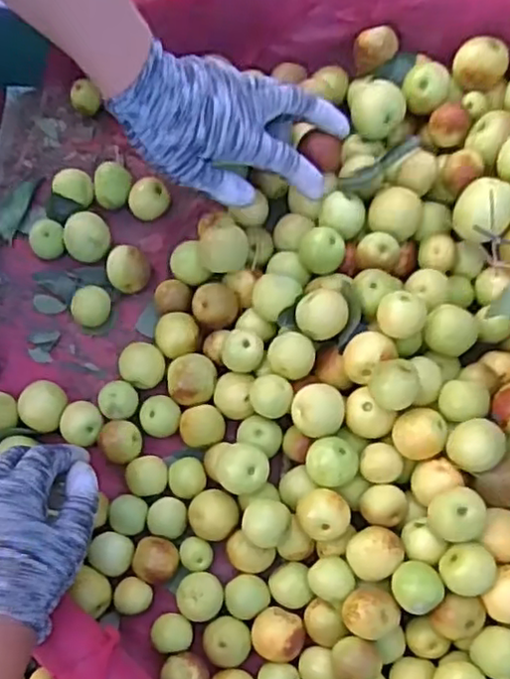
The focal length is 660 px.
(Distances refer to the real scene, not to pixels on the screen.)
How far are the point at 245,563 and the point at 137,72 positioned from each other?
1.097ft

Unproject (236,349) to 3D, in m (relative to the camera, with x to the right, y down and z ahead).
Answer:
(-0.015, 0.011, 0.488)

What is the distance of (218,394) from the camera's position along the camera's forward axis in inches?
19.71

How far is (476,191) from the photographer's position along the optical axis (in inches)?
19.96

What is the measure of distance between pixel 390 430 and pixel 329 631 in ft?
0.477

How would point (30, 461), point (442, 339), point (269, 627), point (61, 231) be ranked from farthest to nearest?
point (61, 231) > point (442, 339) > point (269, 627) > point (30, 461)

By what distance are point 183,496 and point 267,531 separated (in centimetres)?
7.4

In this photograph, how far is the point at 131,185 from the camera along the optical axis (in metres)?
0.556

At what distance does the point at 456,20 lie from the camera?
1.786ft

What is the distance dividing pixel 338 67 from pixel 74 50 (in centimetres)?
22.2

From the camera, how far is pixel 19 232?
0.567m

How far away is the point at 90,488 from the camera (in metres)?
0.406

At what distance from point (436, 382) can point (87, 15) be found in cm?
32.1

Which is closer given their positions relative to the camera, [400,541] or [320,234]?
[400,541]

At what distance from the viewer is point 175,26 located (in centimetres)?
55.0

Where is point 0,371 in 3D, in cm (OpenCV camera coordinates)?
(-20.7, 2.8, 52.8)

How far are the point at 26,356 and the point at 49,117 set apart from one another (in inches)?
8.33

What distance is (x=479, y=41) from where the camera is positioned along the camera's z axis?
0.541 m

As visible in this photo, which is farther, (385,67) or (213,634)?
(385,67)

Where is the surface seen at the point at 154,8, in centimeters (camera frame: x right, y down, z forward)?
(-7.6, -23.5, 53.7)

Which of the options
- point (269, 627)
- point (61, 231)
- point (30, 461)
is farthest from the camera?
point (61, 231)

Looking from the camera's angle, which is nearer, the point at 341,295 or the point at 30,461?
the point at 30,461

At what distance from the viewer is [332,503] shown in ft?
1.441
